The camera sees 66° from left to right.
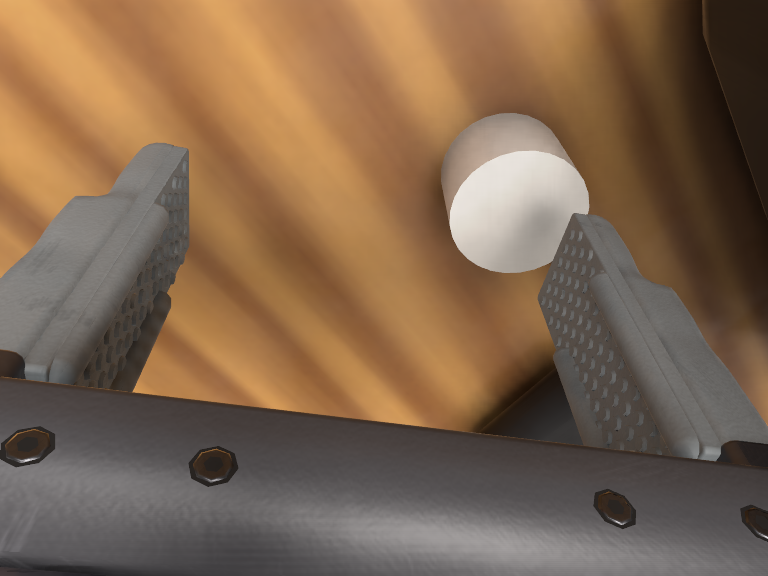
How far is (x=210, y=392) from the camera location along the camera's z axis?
0.279 meters

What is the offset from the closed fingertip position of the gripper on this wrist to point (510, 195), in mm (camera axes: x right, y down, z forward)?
(40, -13, 28)

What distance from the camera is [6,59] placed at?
19.0cm

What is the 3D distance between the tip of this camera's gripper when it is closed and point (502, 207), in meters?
0.050

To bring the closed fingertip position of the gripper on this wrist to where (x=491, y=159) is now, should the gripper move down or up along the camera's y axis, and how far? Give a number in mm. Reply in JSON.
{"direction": "up", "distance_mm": 23}

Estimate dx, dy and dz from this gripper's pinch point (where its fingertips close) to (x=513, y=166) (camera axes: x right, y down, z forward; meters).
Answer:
(0.040, -0.021, 0.024)

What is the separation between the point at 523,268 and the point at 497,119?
0.166 feet

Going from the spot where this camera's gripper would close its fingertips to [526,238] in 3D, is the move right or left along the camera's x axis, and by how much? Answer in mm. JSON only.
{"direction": "right", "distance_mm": 47}

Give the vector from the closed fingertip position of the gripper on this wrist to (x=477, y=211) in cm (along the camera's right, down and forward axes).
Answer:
(3.1, -0.9, 3.2)

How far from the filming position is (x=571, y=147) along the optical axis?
20.9 cm

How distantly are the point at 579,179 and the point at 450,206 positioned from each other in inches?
1.57

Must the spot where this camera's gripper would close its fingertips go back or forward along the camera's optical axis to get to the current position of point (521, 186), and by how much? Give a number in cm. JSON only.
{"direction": "forward", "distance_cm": 2.6}

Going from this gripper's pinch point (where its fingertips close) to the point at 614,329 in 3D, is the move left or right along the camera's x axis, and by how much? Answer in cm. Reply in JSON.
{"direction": "right", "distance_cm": 4.7}

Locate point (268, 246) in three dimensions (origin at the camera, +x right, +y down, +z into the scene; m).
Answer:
(-0.045, -0.016, 0.232)

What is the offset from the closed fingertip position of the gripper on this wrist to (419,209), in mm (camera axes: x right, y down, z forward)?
(15, -14, 70)

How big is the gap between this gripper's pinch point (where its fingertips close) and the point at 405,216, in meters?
0.073

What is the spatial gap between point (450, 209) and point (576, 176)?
39 millimetres

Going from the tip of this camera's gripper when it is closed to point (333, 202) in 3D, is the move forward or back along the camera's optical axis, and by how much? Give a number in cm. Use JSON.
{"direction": "forward", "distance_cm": 6.8}

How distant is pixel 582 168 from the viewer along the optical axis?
0.701 ft

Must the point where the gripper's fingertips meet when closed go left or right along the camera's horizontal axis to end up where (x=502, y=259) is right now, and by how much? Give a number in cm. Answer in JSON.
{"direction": "right", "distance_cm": 4.1}
